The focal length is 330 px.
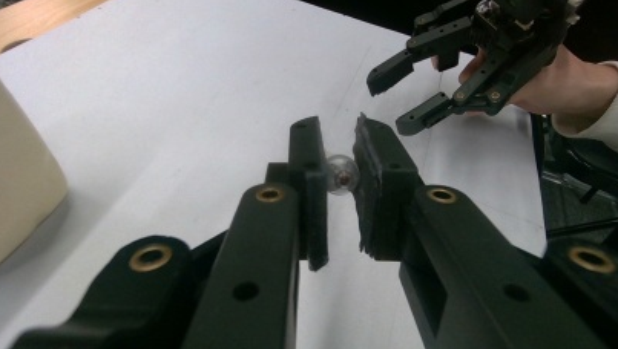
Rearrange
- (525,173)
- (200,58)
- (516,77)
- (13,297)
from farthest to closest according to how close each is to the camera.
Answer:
(200,58)
(525,173)
(516,77)
(13,297)

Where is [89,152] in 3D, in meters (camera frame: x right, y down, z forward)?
(-0.165, -0.017, 0.252)

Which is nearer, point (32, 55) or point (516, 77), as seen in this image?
point (516, 77)

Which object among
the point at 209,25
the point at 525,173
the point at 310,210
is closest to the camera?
the point at 310,210

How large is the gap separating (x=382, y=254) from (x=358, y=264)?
0.450 feet

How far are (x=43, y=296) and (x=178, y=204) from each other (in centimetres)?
8.9

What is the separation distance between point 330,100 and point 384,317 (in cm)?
21.0

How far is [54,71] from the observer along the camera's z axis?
11.94 inches

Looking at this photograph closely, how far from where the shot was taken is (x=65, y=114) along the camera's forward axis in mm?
273

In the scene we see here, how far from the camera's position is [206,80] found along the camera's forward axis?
0.326 m

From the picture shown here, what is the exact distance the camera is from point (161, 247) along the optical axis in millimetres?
65

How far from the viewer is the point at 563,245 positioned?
0.066m

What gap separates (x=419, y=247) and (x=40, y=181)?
216 millimetres

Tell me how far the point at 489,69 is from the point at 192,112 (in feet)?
0.786

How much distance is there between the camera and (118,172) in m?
0.245

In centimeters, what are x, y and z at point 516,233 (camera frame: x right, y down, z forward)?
(16.6, 4.7, 26.2)

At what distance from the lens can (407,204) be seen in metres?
0.089

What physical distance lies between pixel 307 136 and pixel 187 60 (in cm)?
28.7

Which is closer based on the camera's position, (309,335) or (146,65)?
(309,335)

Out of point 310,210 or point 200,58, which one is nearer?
point 310,210

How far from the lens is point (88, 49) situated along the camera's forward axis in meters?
0.329

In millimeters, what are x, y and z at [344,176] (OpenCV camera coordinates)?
(11, 1, 106)

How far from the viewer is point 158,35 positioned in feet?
1.186
